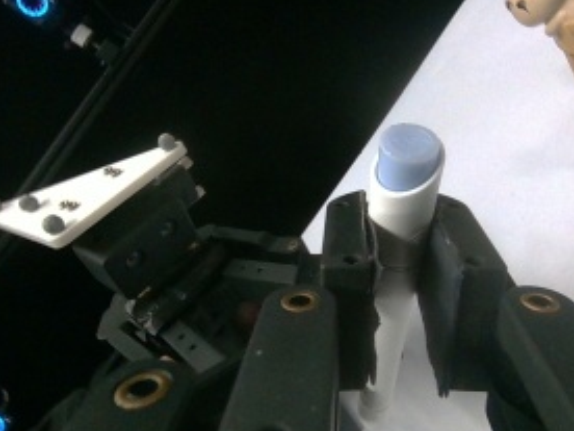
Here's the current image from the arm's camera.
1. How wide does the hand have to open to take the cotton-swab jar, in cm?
The camera can't see the cotton-swab jar from here.
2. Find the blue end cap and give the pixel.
column 408, row 157
